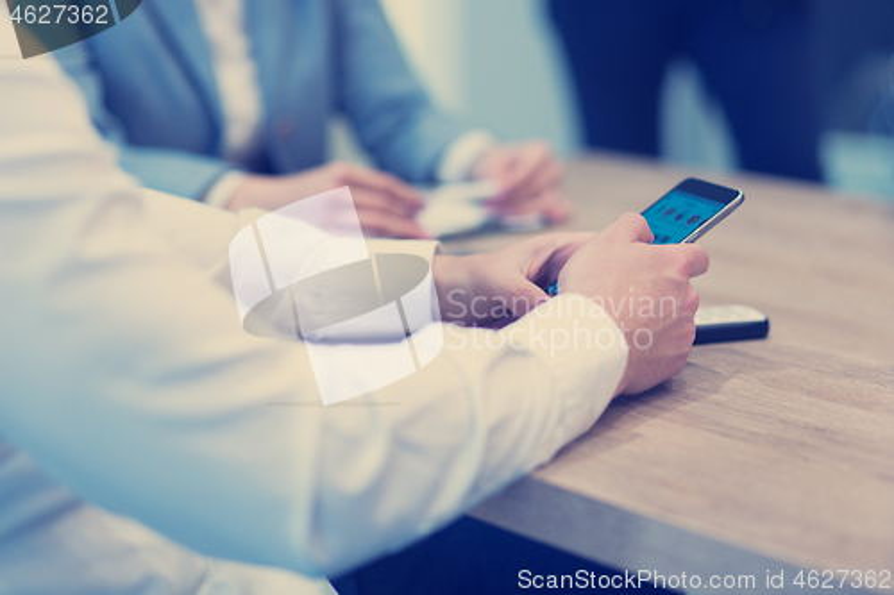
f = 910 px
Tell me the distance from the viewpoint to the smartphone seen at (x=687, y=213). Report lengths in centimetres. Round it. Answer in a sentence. The camera is 53 centimetres from the smartphone seen at (x=687, y=213).
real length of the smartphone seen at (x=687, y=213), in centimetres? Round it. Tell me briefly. close to 12 centimetres
